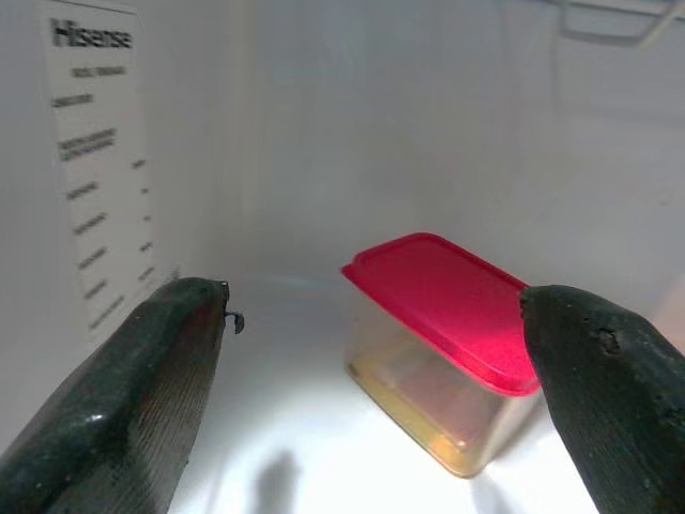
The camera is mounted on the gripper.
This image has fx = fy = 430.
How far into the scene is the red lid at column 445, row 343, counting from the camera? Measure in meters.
0.161 meters
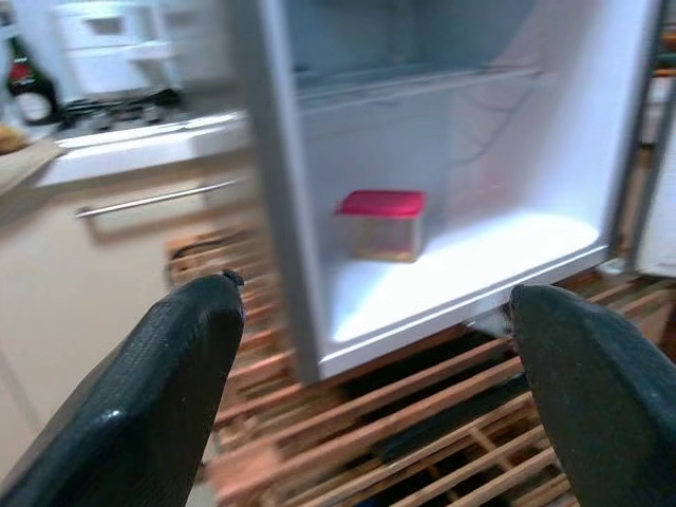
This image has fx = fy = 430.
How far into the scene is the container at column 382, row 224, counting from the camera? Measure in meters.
0.484 meters
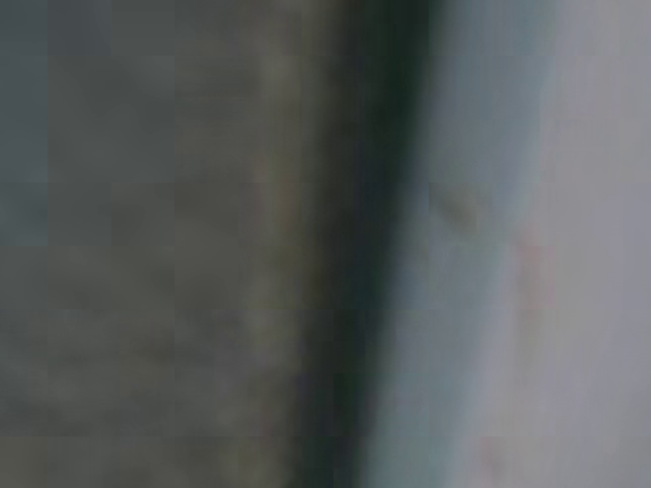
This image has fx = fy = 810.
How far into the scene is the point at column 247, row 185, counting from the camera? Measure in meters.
0.051 meters
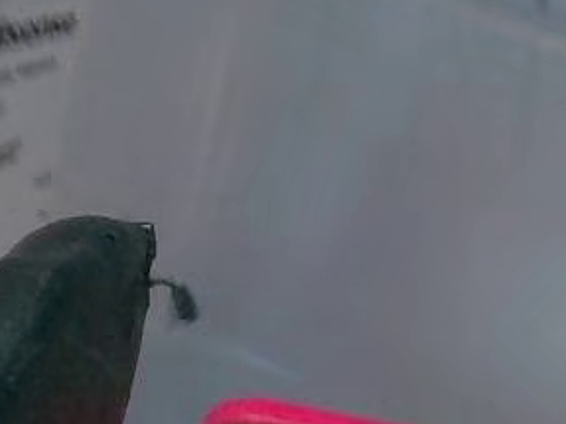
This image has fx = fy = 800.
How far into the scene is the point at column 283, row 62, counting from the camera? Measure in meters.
0.265 meters
